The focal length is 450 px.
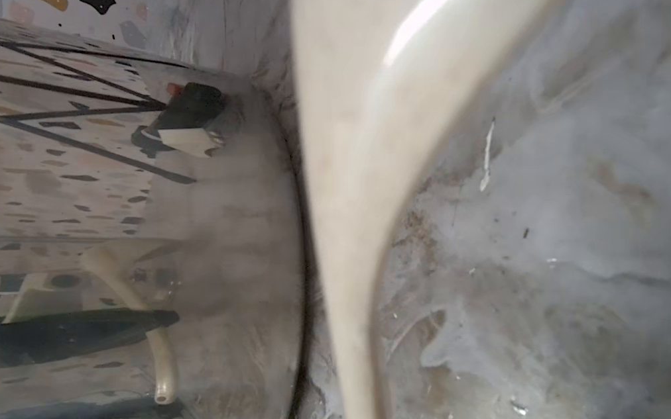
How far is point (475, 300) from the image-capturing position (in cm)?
12.7

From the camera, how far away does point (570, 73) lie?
106 mm

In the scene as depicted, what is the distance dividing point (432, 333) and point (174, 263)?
0.348 feet

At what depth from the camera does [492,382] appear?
11.9 cm

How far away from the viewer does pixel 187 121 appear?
8.25 inches

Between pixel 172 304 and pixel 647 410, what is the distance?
0.537ft

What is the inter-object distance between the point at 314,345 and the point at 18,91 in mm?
147

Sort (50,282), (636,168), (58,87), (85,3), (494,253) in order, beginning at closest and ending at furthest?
(636,168)
(494,253)
(50,282)
(58,87)
(85,3)

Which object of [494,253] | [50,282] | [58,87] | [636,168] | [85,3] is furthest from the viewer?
[85,3]

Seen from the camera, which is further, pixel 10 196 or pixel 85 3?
pixel 85 3

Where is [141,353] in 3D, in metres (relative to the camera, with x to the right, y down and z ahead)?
(-0.074, 0.053, 0.177)

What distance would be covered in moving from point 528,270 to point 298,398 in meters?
0.16

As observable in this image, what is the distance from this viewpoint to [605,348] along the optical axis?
0.09 m

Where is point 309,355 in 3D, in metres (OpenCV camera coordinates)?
(-0.012, 0.069, 0.218)

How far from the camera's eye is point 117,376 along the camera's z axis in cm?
17.3

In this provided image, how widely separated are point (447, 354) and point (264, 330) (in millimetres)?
95

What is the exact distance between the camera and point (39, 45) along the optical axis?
20.1 cm

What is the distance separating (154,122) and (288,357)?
11.1 cm

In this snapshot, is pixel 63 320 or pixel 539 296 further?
pixel 63 320

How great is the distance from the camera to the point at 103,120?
0.19m

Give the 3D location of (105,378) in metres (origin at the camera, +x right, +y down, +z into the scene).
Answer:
(-0.085, 0.060, 0.171)

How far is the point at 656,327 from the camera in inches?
3.30

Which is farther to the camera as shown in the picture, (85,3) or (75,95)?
(85,3)
